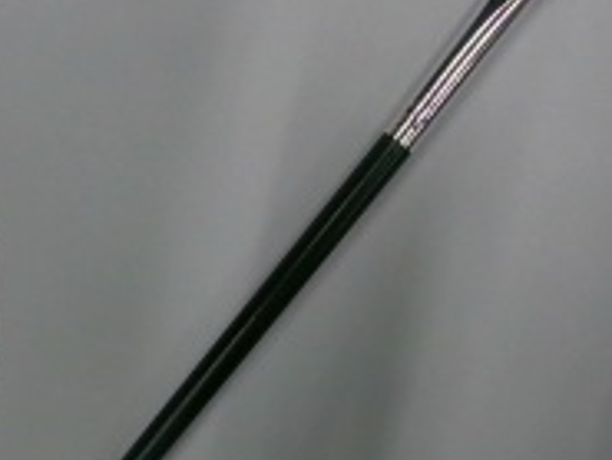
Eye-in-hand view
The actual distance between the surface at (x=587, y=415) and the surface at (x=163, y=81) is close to 0.119 metres.
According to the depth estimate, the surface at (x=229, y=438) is 0.165 metres from the camera.
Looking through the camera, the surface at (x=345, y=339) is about 0.162 metres away.
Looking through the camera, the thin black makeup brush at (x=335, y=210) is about 0.156 metres away.
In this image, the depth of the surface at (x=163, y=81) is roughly 0.156 metres.
